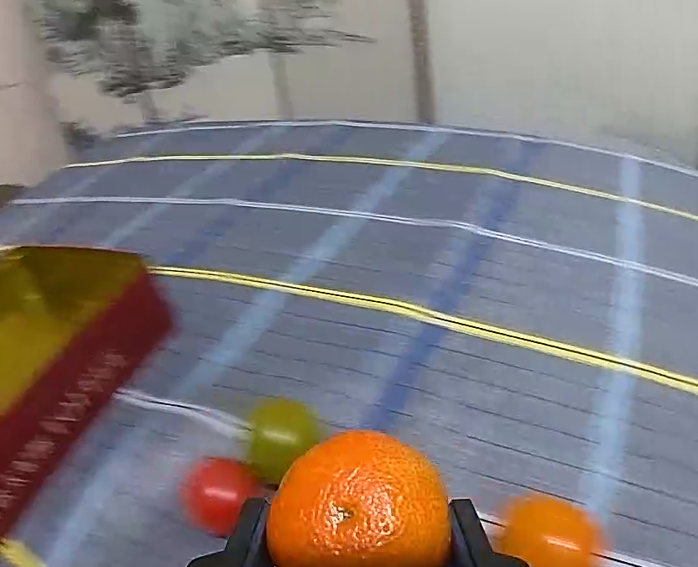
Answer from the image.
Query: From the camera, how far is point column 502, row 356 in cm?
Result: That's 25.4 cm.
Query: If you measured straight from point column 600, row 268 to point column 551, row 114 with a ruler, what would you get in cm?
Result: ~58.9 cm
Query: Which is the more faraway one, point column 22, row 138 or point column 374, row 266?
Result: Point column 22, row 138 sits farther back.
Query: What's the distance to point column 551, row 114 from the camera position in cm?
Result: Looks like 79.7 cm.
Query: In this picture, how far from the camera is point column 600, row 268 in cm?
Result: The camera is 31.0 cm from point column 600, row 268.
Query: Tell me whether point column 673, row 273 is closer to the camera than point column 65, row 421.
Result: no
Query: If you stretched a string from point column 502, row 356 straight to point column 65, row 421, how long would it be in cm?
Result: Around 22.9 cm, point to point.
